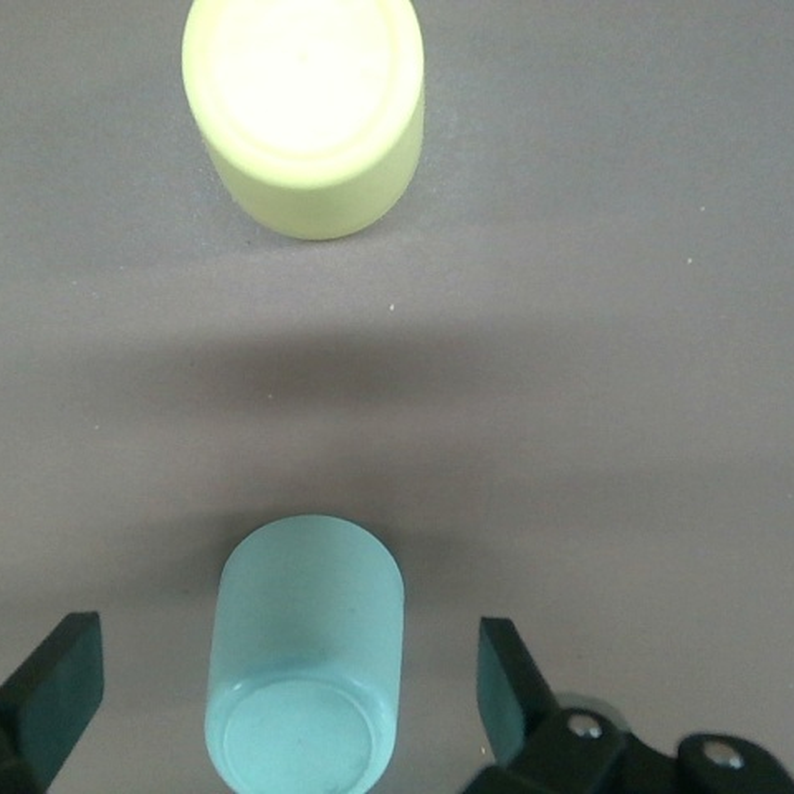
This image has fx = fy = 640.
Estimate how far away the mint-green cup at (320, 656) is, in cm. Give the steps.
Actual span: about 6.0 cm
Endpoints: (211, 650), (399, 662)
Span in pixels = sqrt((399 - 211)^2 + (662 - 650)^2) = 188 px
Distance from the camera = focal length * actual span / span in pixels = 640 * 6.0 / 188 = 20.4 cm
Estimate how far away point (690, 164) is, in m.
0.226
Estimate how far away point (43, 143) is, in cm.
22.7
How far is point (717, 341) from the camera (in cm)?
23.8
